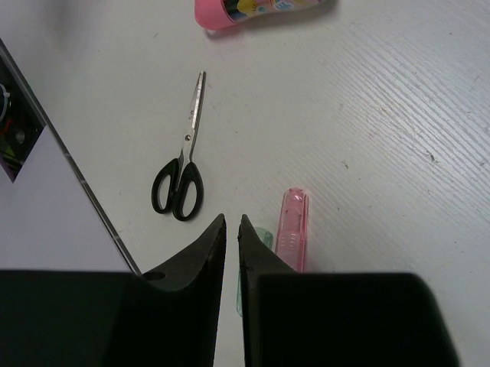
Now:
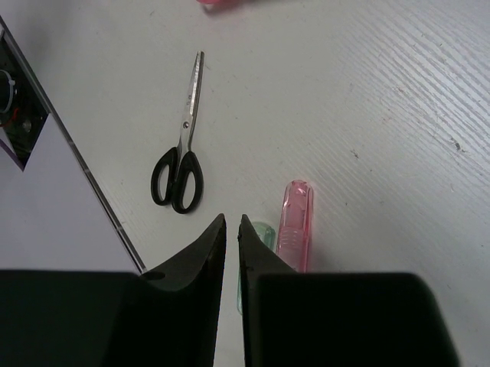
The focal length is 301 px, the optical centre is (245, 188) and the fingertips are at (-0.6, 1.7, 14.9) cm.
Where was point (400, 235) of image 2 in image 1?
[386, 236]
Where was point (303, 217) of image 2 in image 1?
[300, 221]
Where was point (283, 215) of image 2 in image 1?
[281, 219]
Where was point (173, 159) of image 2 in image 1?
[174, 169]
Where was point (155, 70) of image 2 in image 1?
[157, 87]
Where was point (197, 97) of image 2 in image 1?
[198, 112]
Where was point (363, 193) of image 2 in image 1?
[353, 198]
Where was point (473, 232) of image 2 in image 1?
[447, 231]
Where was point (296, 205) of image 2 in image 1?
[293, 210]
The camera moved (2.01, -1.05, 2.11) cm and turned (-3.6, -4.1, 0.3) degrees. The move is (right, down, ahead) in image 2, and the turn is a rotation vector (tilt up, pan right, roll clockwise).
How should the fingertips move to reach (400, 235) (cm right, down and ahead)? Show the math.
Same point in image 1: (386, 236)
Lens distortion: small
Without the rotation = (386, 236) rotated by (3.6, 4.1, -0.3) degrees = (412, 217)
Shift in y = 217 - 235 = -18 px
Pixels from centre = 217 - 188 = 29 px
Depth = (focal length * move down - pixels from centre * move ahead) / shift = (301 * (-1.05) - 29 * 2.11) / (-18) = (-316.05 - 61.19) / (-18) = -377.24 / (-18) = 21.0 cm
Right of the camera ~ 11.0 cm
Down from the camera ~ 3.4 cm
Offset = (right, down, depth) - fingertips = (11.0, 3.4, 21.0) - (-0.6, 1.7, 14.9) = (11.6, 1.7, 6.1) cm
Between the fingers? no
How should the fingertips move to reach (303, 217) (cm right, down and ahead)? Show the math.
Same point in image 1: (300, 221)
Lens distortion: small
Without the rotation = (300, 221) rotated by (3.6, 4.1, -0.3) degrees = (322, 202)
Shift in x = 322 - 303 = 19 px
Pixels from centre = 322 - 245 = 77 px
Depth = (focal length * move right - pixels from centre * move ahead) / shift = (301 * 2.01 - 77 * 2.11) / 19 = (605.01 - 162.47) / 19 = 442.54 / 19 = 23.3 cm
Right of the camera = (x - centre x) * depth / focal length = (303 - 245) * 23.3 / 301 = 4.5 cm
Down from the camera = (y - centre y) * depth / focal length = (217 - 188) * 23.3 / 301 = 2.2 cm
Offset = (right, down, depth) - fingertips = (4.5, 2.2, 23.3) - (-0.6, 1.7, 14.9) = (5.1, 0.5, 8.4) cm
Between the fingers? no
